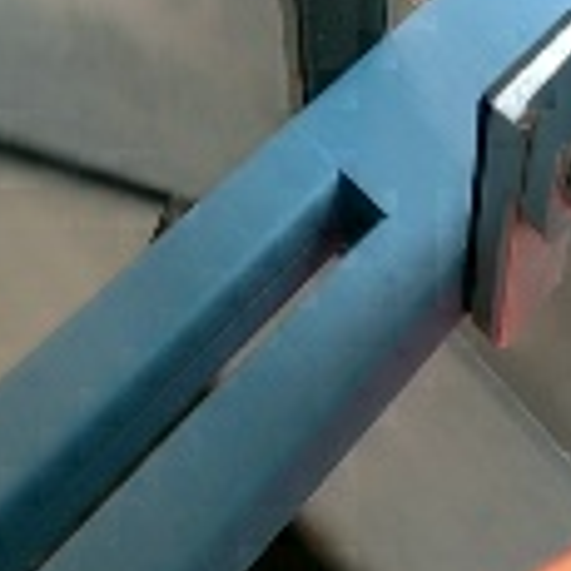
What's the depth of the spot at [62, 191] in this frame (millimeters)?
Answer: about 380 mm
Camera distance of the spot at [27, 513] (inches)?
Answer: about 6.4 in
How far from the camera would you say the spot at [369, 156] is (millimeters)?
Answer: about 193 mm
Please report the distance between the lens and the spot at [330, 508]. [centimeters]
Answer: about 31.0 cm
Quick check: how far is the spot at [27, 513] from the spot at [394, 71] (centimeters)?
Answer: about 12.0 cm
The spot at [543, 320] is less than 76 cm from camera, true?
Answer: yep
